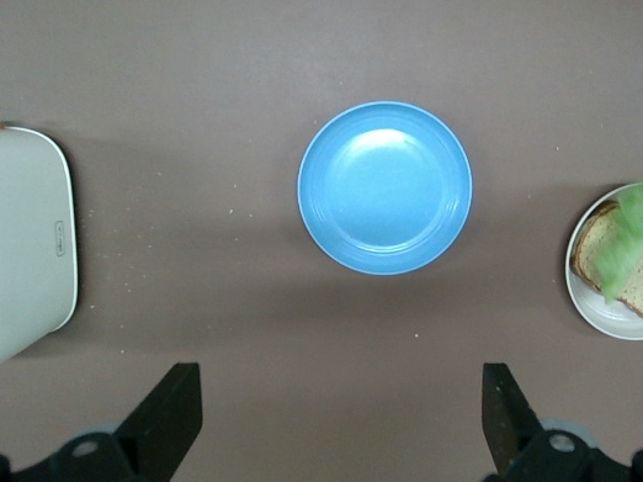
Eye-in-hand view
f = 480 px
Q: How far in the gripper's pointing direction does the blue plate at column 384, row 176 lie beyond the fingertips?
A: 399 mm.
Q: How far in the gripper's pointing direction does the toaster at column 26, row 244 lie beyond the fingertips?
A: 285 mm.
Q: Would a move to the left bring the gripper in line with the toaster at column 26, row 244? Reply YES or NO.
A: YES.
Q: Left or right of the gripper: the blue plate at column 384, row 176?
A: Right.
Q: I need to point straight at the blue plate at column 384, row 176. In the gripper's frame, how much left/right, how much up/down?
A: Right: 23 mm, up: 45 mm.
